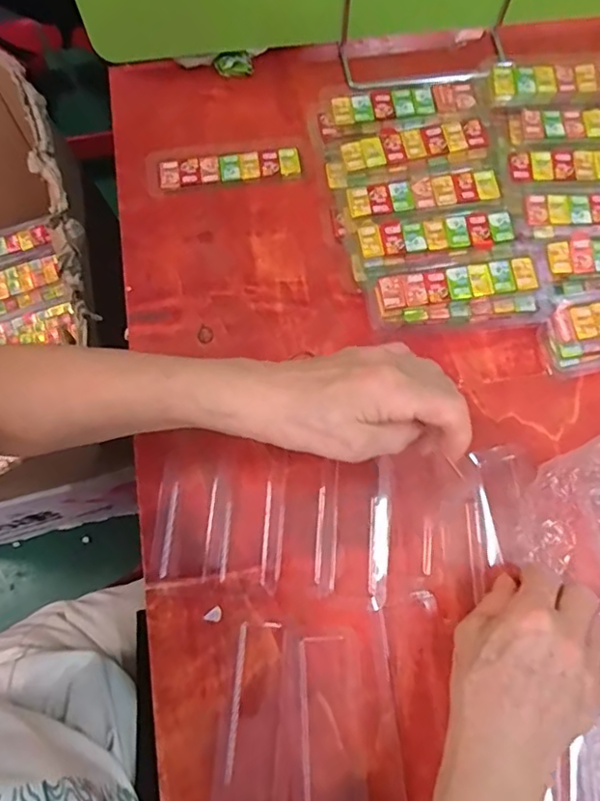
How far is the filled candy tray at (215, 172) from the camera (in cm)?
49.5
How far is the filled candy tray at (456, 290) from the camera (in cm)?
44.9
